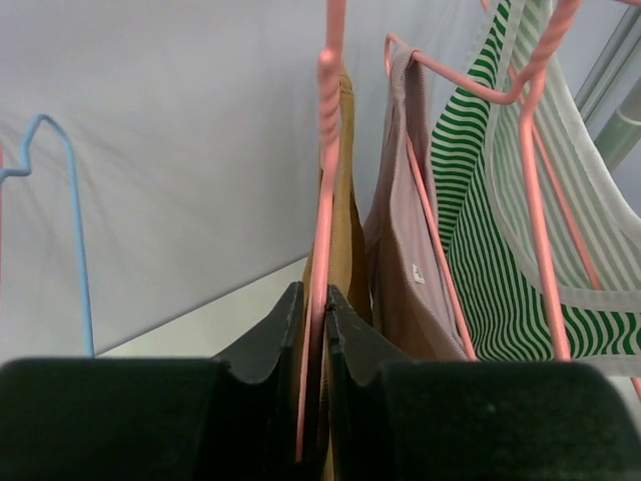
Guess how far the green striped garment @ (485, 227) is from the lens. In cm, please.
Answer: 35.0 centimetres
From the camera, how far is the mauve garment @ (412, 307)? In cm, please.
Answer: 21.6 centimetres
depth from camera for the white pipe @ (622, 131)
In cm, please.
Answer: 24.4 centimetres
